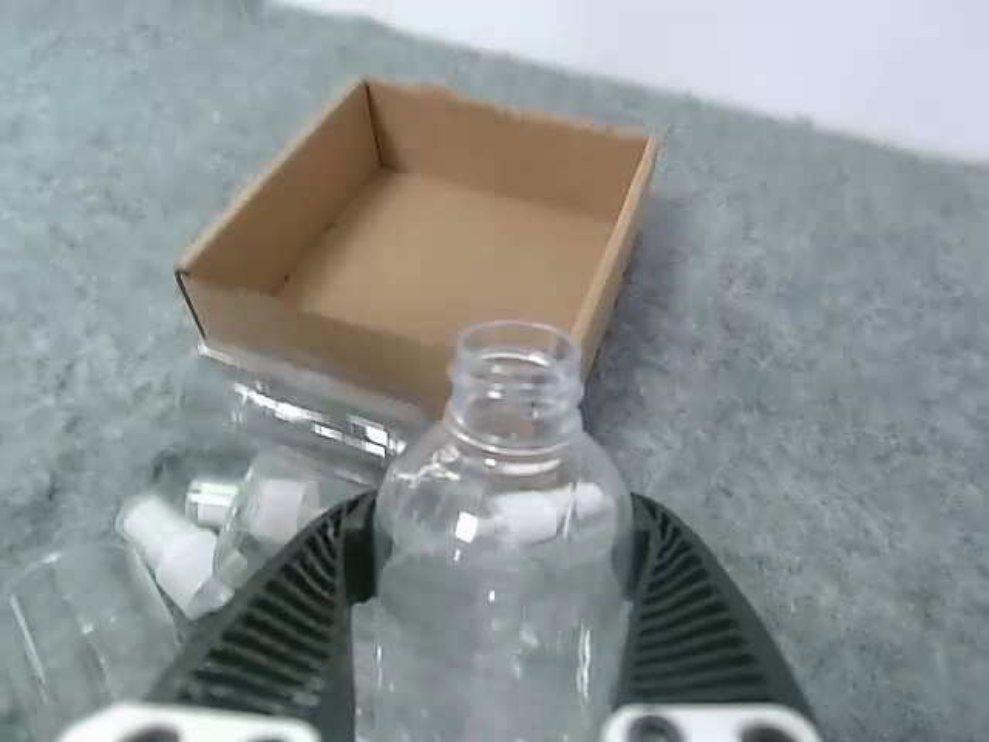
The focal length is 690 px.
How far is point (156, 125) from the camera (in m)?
0.410
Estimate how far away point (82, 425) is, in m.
0.276
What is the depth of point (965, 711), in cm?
21.5
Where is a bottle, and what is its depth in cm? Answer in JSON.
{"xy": [502, 513], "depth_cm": 10.4}
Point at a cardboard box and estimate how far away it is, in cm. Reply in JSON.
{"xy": [427, 212], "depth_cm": 36.1}
